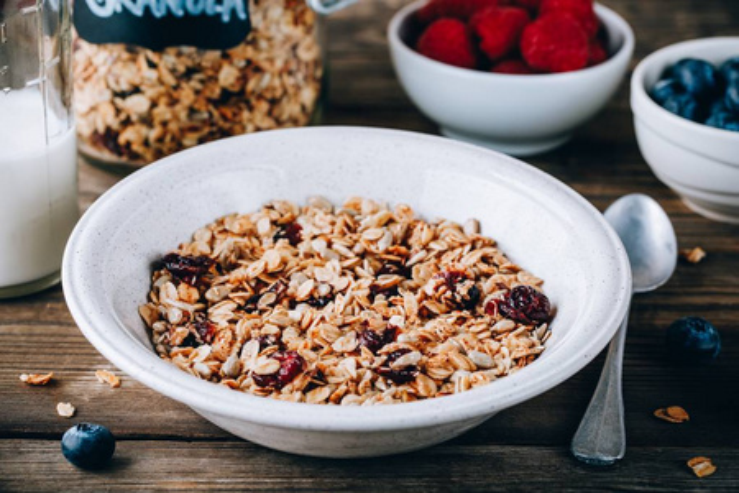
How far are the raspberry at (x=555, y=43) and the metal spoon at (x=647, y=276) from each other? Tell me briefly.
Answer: roughly 10.3 centimetres
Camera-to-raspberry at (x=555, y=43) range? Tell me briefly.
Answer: 56.2 centimetres, roughly.
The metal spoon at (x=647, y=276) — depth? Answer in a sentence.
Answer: I'd estimate 51.5 centimetres.
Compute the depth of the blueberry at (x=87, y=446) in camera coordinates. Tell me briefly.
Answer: Roughly 42.3 centimetres from the viewpoint.
